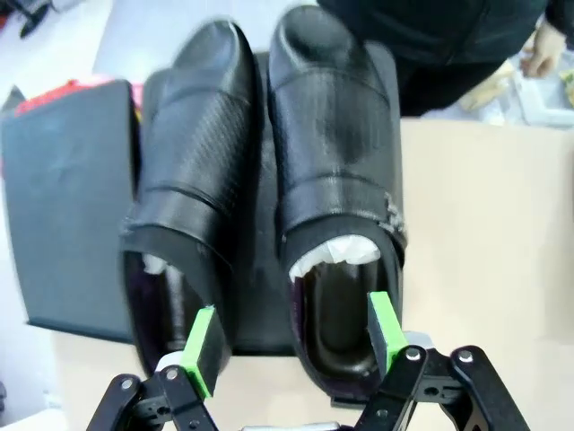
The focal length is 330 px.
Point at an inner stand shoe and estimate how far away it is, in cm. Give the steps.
Position in the image: (200, 102)
Opposite edges: (138, 191), (241, 203)
Span in the image = sqrt((241 - 138)^2 + (203 - 191)^2) = 104 px
Physical span: about 6.7 cm
Distance from the camera = focal length * physical span / span in the image = 330 * 6.7 / 104 = 21.3 cm
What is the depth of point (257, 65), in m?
0.232
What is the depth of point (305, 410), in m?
0.320
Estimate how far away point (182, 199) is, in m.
0.175
